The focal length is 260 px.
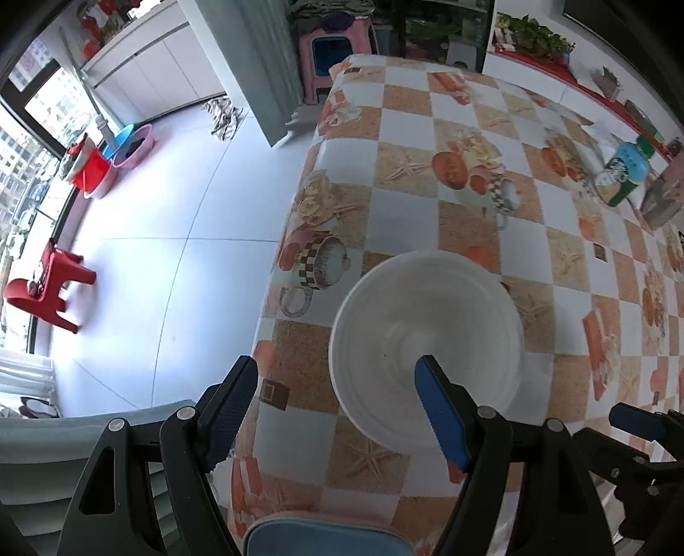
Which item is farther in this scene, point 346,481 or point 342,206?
point 342,206

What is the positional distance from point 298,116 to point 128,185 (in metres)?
1.134

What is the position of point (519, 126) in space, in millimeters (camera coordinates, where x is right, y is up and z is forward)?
(258, 233, 251)

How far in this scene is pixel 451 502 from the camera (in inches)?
6.19

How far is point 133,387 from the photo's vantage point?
2.695ft

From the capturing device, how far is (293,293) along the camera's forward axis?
21.7 cm

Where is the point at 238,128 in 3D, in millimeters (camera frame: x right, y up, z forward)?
(-517, 858, 1125)

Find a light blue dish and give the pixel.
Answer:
(324, 539)

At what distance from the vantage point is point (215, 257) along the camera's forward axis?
0.913 m

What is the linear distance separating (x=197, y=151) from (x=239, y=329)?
1.015 meters

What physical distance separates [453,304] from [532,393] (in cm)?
11.7

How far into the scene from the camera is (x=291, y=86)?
931 mm

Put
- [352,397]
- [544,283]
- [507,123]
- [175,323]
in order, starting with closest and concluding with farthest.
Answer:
[352,397]
[544,283]
[507,123]
[175,323]

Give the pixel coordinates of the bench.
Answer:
(55, 291)

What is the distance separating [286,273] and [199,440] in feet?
0.574

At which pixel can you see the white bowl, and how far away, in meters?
(427, 347), 0.193 meters

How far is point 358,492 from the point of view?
171 millimetres

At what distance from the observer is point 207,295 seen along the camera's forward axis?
34.50 inches

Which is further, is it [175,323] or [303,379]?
[175,323]

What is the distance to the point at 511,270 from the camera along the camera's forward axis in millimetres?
205
